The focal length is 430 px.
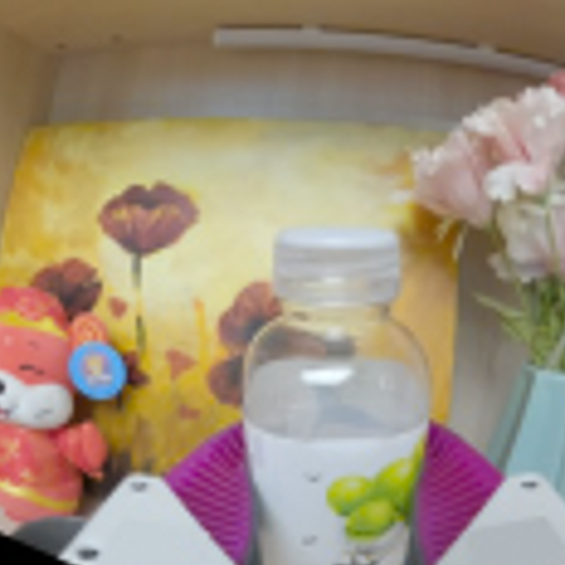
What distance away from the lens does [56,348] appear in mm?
324

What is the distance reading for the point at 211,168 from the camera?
0.393 metres

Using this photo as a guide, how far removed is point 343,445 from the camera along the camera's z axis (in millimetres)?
104

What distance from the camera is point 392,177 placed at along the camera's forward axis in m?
0.364

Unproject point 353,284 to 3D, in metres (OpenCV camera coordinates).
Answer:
(0.019, 0.001, 0.112)

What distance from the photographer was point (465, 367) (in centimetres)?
41.5

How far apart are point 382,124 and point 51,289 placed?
387 mm

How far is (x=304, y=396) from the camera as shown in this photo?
0.108 metres

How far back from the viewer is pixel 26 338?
0.310m

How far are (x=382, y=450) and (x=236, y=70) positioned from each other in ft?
1.408

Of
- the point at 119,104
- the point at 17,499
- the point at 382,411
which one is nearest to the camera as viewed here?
the point at 382,411

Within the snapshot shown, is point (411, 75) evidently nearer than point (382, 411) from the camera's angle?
No

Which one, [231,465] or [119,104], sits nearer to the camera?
[231,465]

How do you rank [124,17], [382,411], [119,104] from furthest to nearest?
[119,104], [124,17], [382,411]

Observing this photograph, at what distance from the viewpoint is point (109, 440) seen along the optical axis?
1.229 ft

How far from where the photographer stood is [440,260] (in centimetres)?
34.8

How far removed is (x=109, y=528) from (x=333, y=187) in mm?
335

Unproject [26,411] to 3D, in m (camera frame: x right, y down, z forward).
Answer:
(-0.213, 0.110, 0.292)

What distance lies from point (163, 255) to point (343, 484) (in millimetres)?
320

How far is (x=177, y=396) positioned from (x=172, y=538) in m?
0.300

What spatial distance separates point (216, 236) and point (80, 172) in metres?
0.182

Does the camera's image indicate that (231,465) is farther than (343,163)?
No

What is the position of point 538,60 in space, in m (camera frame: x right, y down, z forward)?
(0.263, -0.228, 0.340)
